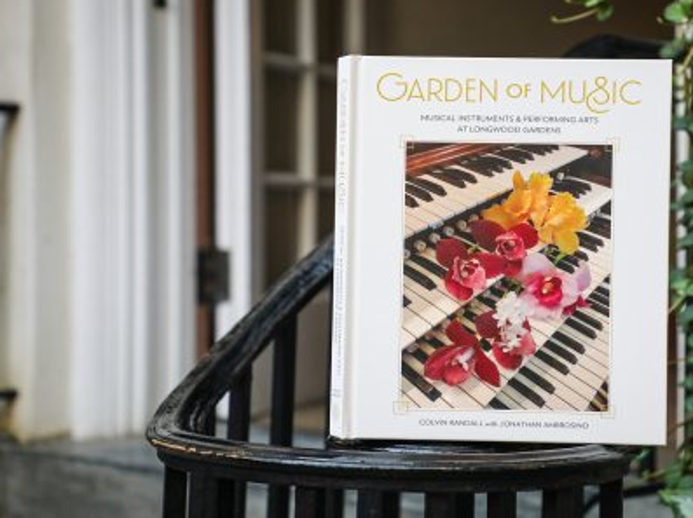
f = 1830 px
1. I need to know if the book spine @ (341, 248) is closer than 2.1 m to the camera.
yep
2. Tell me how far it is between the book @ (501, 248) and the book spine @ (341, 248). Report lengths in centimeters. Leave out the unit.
11.9
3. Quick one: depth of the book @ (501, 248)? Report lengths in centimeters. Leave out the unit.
135.5
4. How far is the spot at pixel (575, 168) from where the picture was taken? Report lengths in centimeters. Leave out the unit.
135.0
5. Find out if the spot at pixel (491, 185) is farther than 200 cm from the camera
nope
